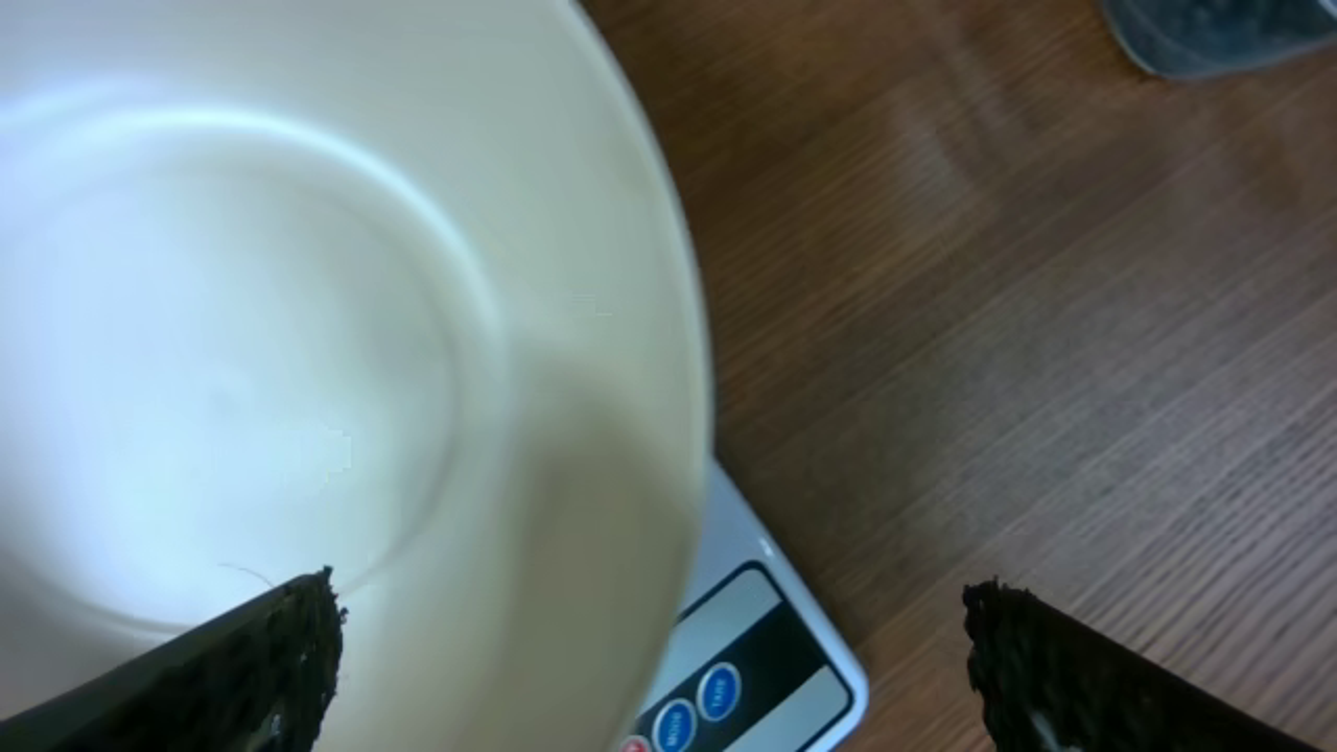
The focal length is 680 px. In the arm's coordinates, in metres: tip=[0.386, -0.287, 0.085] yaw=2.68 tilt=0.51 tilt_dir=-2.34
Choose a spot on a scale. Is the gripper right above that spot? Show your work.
Scale: pixel (759, 690)
Going straight down, the gripper lands at: (641, 574)
Gap right in the picture ≈ 0.038 m
Gap up in the picture ≈ -0.046 m
Picture right, in the arm's axes = (cos(yaw), sin(yaw)) = (cos(2.68), sin(2.68)) = (-0.895, 0.445)
Picture up, in the arm's axes = (-sin(yaw), cos(yaw)) = (-0.445, -0.895)
Move = gap right * picture right + gap up * picture up = 0.038 * (-0.895, 0.445) + (-0.046) * (-0.445, -0.895) = (-0.014, 0.058) m
New position = tip + move = (0.386, -0.287) + (-0.014, 0.058) = (0.372, -0.229) m
Length of the move = sqrt((-0.014)^2 + 0.058^2) = 0.060 m
Lined up (within 0.02 m)? 0.060 >= 0.02, so no
